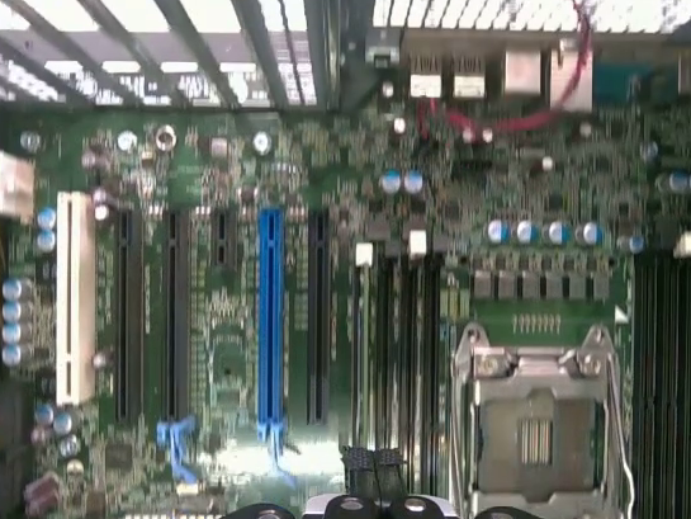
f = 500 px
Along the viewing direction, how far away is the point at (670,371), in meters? 0.216 m.
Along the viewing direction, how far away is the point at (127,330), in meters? 0.208 m.
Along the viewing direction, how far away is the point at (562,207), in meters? 0.220 m.
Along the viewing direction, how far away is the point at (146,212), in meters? 0.217 m.
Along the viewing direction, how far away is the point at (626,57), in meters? 0.201 m.
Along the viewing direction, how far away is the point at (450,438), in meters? 0.214 m.
